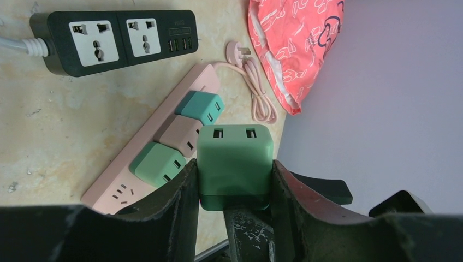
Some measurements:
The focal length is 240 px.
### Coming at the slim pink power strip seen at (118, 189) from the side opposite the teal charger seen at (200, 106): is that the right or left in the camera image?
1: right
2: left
2

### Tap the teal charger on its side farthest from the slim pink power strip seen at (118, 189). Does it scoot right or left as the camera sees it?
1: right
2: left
2

